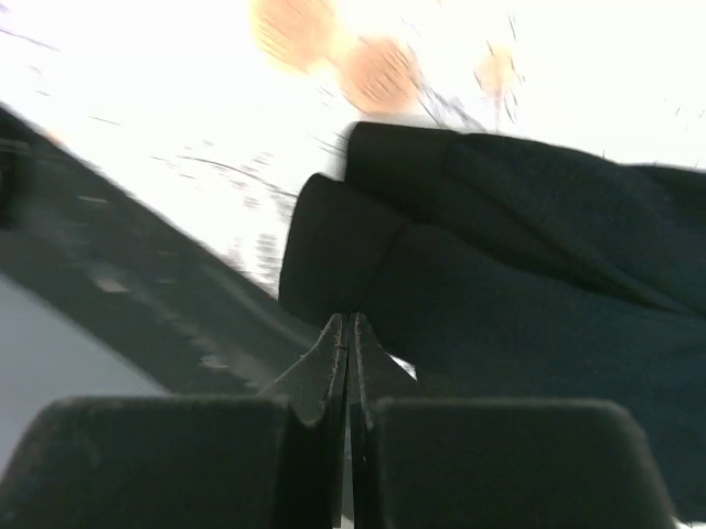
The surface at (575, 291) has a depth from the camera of 16.4 cm.
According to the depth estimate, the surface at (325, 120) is 17.3 cm from the camera.
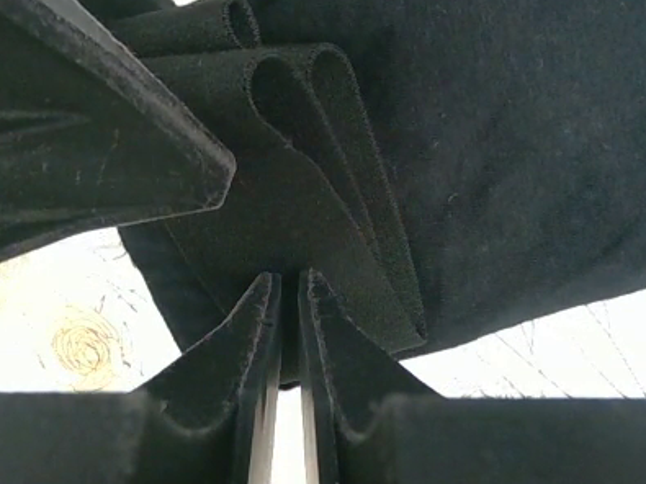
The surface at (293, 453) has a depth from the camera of 18.0 cm.
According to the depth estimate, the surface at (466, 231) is 15.2 cm from the camera.
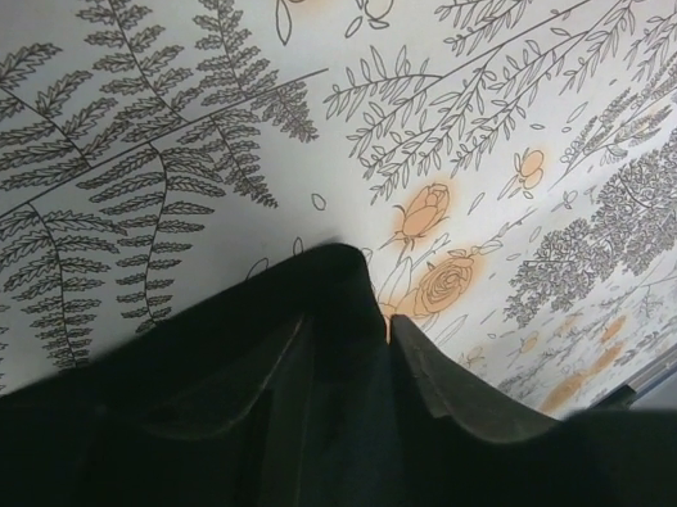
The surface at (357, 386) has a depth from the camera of 17.7 cm.
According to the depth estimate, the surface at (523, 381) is 28.3 cm from the camera.
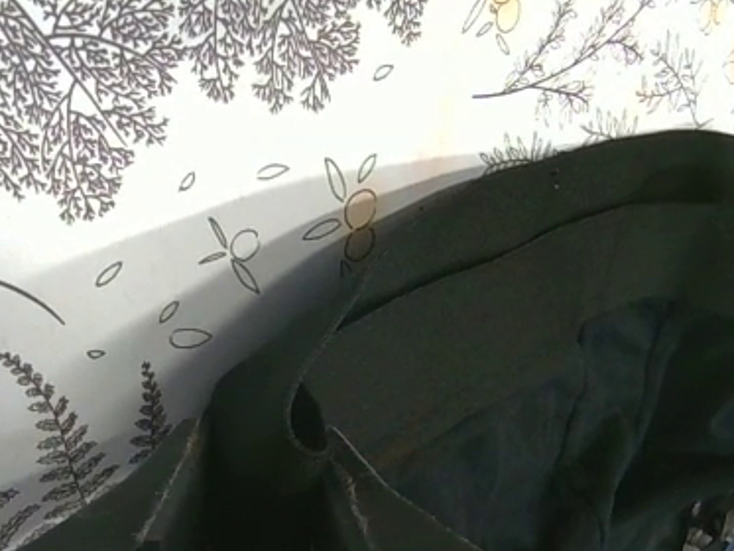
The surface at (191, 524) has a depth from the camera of 11.5 cm.
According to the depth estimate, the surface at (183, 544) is 10.3 cm from the camera.
